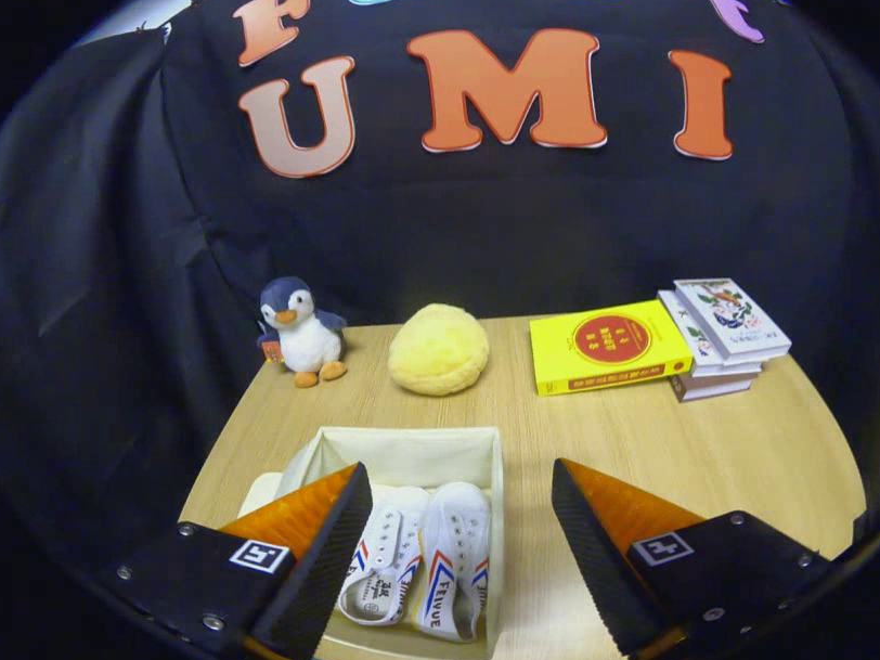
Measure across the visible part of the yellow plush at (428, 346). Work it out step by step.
True span: about 14.6 cm
Endpoints: (399, 331), (480, 372)
Span in pixels = sqrt((480 - 399)^2 + (372 - 331)^2) = 91 px
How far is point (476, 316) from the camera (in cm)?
85.8
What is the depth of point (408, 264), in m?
0.807
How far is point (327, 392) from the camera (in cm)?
61.4
